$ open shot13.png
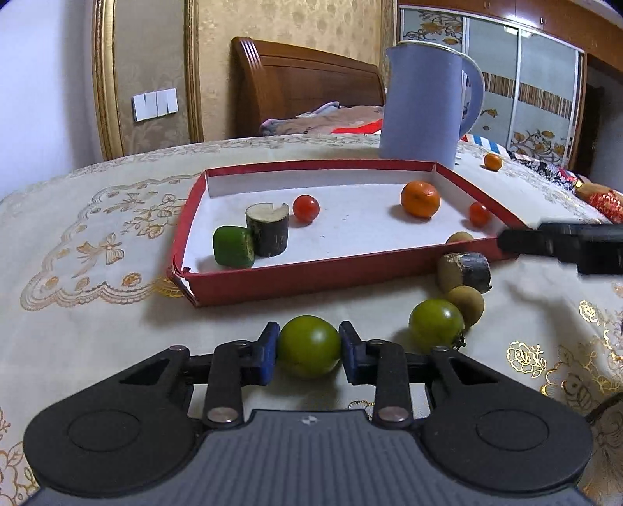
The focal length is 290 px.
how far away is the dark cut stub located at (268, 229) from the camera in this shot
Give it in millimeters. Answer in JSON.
{"result_mm": 224}
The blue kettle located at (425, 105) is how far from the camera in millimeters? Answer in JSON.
{"result_mm": 413}
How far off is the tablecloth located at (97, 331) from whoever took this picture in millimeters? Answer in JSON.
{"result_mm": 162}
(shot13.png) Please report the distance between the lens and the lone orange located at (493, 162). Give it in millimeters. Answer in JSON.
{"result_mm": 522}
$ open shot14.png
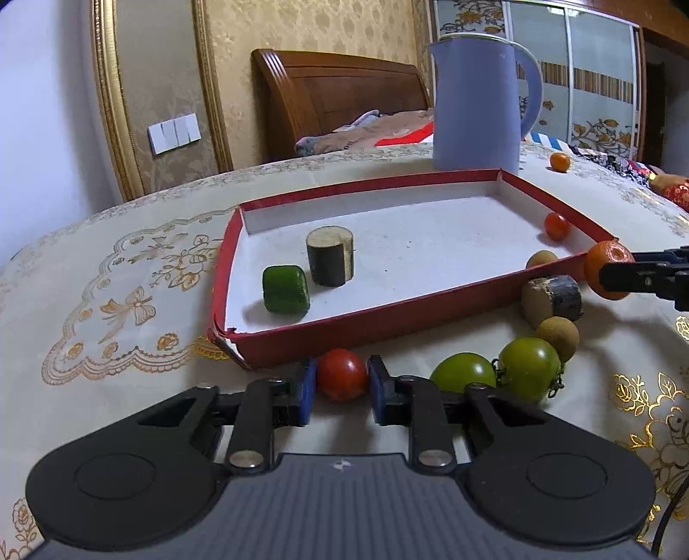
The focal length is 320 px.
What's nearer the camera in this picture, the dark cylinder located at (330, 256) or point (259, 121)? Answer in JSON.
{"result": "dark cylinder located at (330, 256)"}
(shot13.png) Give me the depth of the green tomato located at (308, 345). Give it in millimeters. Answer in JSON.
{"result_mm": 129}
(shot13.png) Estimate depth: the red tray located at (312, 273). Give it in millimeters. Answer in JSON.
{"result_mm": 188}
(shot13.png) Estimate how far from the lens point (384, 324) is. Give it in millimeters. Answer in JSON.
{"result_mm": 183}
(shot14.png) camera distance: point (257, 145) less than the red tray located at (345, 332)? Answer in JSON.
{"result": false}
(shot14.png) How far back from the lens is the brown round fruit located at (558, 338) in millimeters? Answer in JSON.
{"result_mm": 150}
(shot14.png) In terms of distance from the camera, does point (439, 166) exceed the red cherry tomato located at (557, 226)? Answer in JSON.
{"result": true}
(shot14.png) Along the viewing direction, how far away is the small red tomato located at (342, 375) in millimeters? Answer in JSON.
{"result_mm": 137}
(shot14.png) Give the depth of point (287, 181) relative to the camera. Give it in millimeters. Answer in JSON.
{"result_mm": 480}
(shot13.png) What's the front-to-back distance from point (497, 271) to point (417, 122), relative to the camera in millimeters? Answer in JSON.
{"result_mm": 199}
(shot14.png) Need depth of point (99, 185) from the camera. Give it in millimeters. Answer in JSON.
{"result_mm": 717}
